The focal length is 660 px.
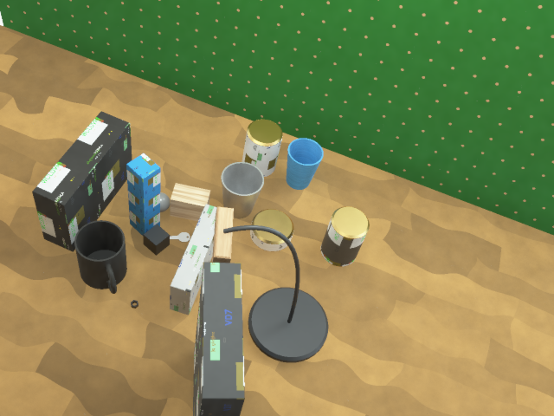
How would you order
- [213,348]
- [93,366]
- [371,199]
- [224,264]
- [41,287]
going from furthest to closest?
[371,199]
[41,287]
[93,366]
[224,264]
[213,348]

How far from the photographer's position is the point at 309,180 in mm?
1387

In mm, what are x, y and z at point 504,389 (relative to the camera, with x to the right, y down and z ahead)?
(416, 332, 1201)

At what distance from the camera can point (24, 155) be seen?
1.355 meters

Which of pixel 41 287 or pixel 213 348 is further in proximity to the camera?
pixel 41 287

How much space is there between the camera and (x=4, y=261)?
47.54 inches

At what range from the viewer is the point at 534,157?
4.780 ft

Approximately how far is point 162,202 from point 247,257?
0.655 ft

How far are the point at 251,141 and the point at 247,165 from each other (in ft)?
0.182

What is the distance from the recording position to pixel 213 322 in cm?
86.5

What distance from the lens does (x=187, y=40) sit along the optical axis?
5.141 feet

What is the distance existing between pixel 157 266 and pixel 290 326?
0.277 metres

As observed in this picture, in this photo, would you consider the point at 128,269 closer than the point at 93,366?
No

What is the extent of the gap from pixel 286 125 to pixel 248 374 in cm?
72.1

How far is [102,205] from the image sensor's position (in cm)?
128.6

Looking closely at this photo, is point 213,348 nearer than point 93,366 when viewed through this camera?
Yes

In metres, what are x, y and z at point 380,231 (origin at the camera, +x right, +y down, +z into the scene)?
(0.216, 0.050, 1.373)

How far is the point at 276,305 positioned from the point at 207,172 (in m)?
0.349

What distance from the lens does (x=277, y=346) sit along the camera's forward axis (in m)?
1.167

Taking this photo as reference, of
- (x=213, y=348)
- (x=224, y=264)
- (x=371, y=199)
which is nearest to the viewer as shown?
(x=213, y=348)

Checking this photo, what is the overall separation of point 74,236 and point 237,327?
485 mm

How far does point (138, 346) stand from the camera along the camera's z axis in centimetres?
114.8

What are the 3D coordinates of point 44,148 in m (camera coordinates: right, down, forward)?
(-0.487, -0.124, 1.373)
